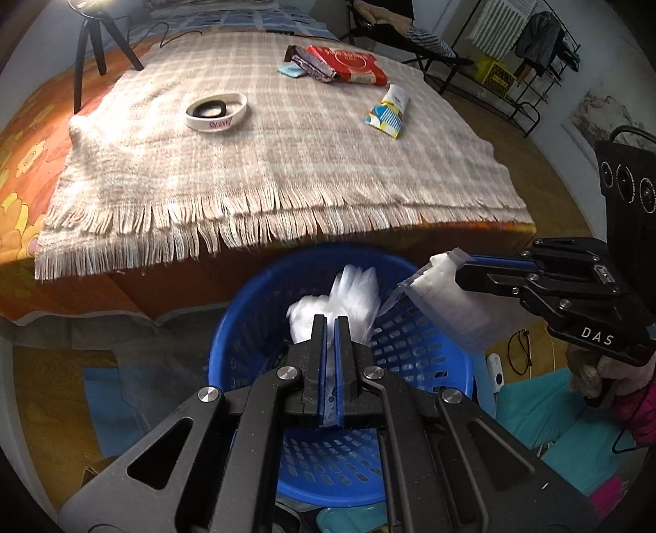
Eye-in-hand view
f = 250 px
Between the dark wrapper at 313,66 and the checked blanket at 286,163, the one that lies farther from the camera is the dark wrapper.
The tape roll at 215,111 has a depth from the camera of 20.4 cm.
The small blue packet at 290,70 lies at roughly 28.4 cm from the camera.
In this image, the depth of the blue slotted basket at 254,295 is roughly 19.5 cm.
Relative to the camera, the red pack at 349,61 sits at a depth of 30.6 cm.
